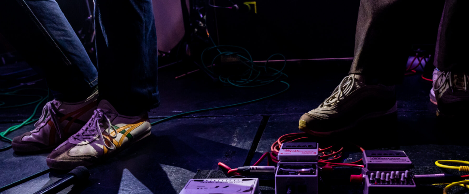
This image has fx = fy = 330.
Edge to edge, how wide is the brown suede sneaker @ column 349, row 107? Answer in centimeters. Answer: approximately 11.2 centimeters
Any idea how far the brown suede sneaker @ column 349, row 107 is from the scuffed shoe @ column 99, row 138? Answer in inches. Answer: approximately 25.0 inches
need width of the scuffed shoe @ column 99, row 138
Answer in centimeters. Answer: approximately 11.0 centimeters
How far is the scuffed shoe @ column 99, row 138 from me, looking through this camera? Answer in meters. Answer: approximately 0.841 meters
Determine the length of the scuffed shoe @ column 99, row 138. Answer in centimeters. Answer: approximately 29.1 centimeters
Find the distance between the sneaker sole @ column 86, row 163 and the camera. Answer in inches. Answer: approximately 31.7 inches
